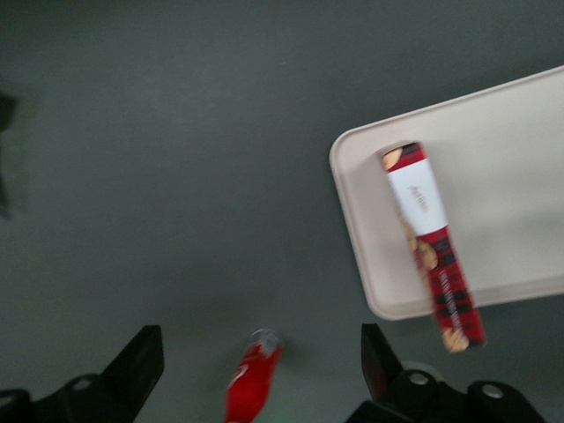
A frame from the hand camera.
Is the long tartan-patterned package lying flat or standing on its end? The package is lying flat.
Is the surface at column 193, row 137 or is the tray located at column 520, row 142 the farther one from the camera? The surface at column 193, row 137, I'd say.
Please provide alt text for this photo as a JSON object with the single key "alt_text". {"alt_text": "A red tartan package rests across the edge of a pale tray on a dark surface, with a red object and black gripper jaws at the bottom of the view."}
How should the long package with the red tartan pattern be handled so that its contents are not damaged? Grip gently without crushing it.
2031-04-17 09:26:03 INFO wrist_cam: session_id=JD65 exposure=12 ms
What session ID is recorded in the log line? The recorded session ID is JD65.
